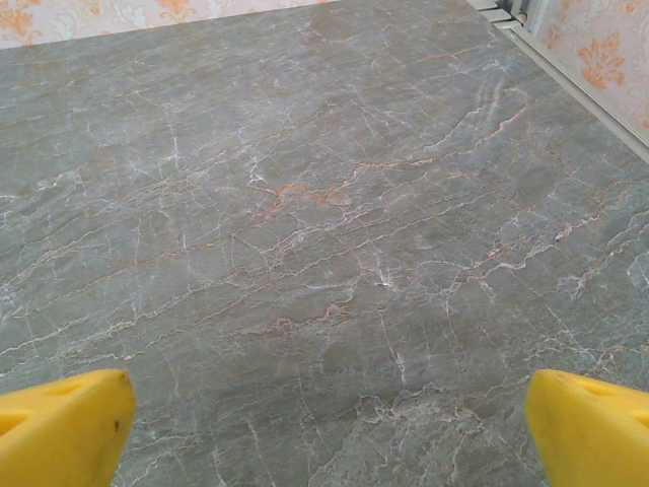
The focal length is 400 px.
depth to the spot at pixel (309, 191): 9 inches
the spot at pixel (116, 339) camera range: 7 inches
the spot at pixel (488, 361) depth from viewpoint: 6 inches
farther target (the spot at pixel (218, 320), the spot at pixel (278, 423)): The spot at pixel (218, 320)
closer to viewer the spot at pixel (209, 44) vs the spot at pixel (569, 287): The spot at pixel (569, 287)
